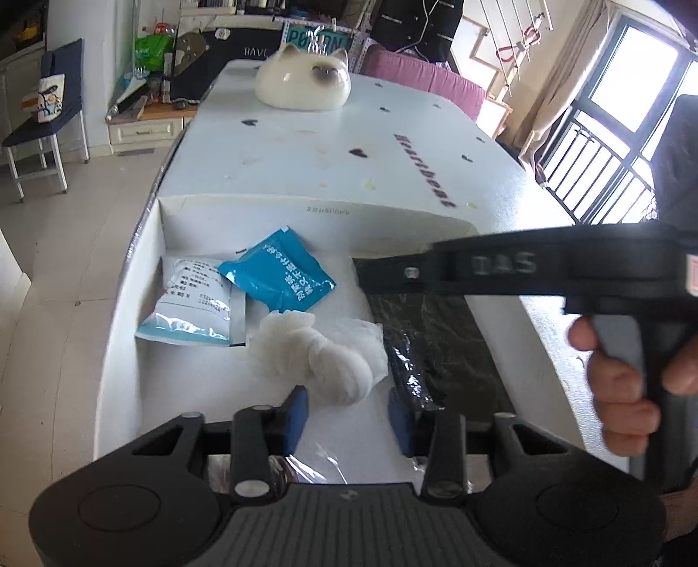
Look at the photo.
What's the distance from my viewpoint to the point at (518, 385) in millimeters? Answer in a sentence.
Along the camera's viewing axis, the point at (518, 385) is 226 mm out.

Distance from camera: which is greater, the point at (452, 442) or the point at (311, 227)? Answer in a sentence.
Of the two, the point at (452, 442) and the point at (311, 227), the farther is the point at (311, 227).

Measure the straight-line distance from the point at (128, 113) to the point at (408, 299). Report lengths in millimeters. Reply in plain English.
Straight-line distance, the point at (128, 113) to the point at (408, 299): 2056 mm.

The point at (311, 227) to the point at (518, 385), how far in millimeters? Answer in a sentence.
Going straight from the point at (311, 227) to the point at (518, 385) covers 204 mm.

